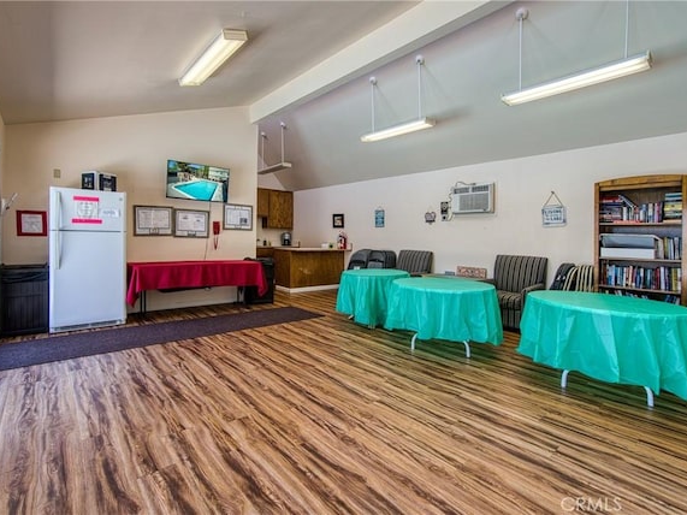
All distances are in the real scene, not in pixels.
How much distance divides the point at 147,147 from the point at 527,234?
5.88m

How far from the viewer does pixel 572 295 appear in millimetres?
3226

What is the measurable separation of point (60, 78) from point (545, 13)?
4694 mm

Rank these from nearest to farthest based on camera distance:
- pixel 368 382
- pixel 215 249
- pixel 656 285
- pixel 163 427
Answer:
pixel 163 427 < pixel 368 382 < pixel 656 285 < pixel 215 249

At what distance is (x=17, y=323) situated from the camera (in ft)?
13.2

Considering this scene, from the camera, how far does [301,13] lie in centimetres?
324

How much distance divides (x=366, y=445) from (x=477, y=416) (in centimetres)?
85

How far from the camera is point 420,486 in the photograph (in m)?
1.76

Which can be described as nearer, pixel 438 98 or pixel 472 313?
pixel 472 313

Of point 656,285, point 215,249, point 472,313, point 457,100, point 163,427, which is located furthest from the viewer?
point 215,249

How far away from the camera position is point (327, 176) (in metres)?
8.34

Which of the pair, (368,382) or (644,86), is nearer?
(368,382)

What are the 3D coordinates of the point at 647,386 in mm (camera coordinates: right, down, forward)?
(2054, 875, 2535)

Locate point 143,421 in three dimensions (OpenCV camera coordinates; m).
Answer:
(-1.28, 1.05, 2.27)

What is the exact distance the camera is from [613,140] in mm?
4677

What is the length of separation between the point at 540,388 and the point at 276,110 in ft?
16.4

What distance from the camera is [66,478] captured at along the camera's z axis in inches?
67.8

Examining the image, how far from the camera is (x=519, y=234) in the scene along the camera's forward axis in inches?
221

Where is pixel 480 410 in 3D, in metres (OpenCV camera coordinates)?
(0.95, 1.06, 2.55)

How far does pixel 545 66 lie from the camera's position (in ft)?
13.3

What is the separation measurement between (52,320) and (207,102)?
368 cm

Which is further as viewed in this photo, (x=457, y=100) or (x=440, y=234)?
(x=440, y=234)

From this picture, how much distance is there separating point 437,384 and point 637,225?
3.31 meters
